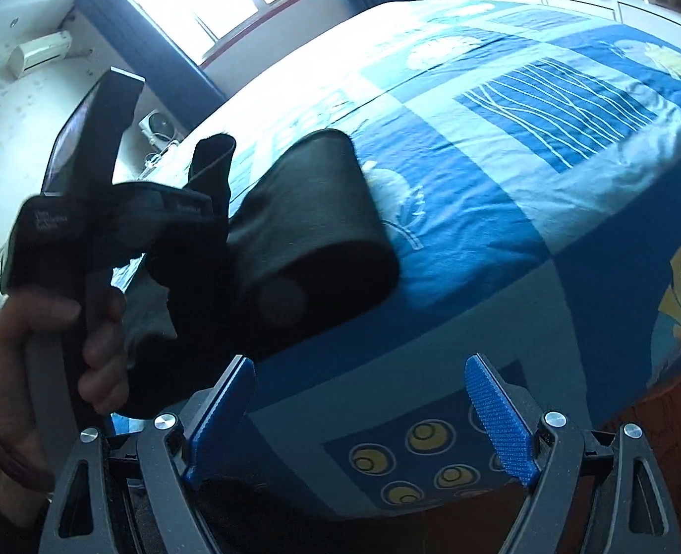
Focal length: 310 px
depth of the surface at x=404, y=19
=> 62.1 centimetres
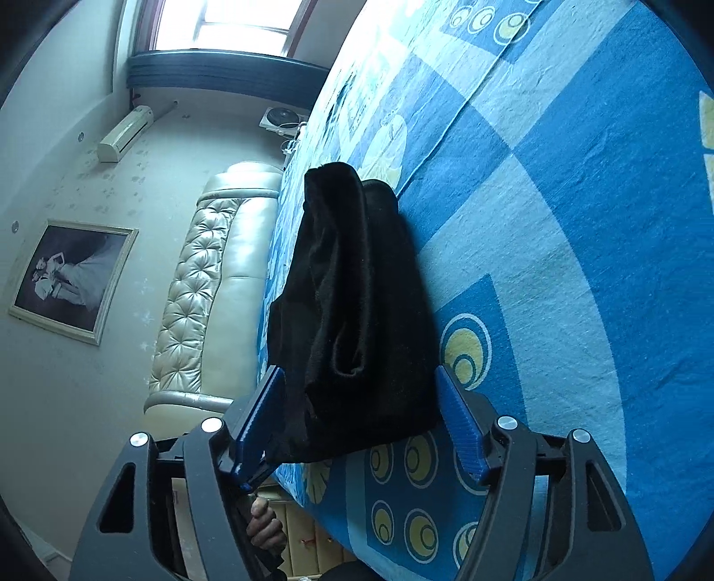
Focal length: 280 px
depth of the surface at x=160, y=142
=> 180.2 centimetres
